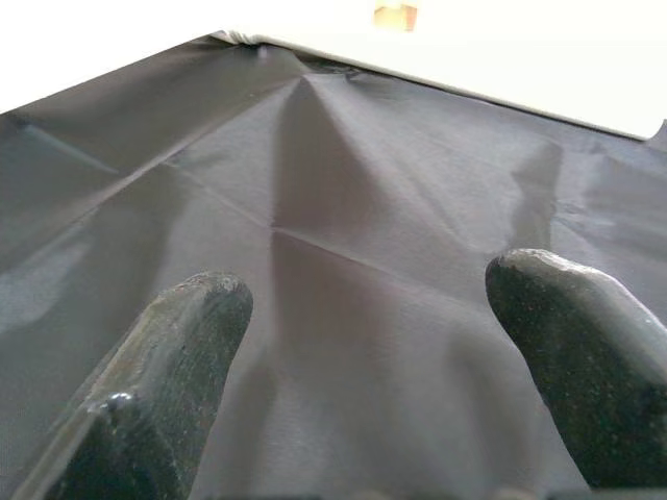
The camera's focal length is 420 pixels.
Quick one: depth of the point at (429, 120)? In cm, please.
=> About 29.3 cm
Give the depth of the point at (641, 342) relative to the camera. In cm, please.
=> About 6.1 cm
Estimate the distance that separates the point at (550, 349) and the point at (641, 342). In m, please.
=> About 0.019 m
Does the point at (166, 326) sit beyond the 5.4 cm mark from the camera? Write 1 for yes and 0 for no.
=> 1
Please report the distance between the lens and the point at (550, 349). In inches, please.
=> About 3.1 in
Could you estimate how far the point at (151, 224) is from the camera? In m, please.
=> About 0.221 m
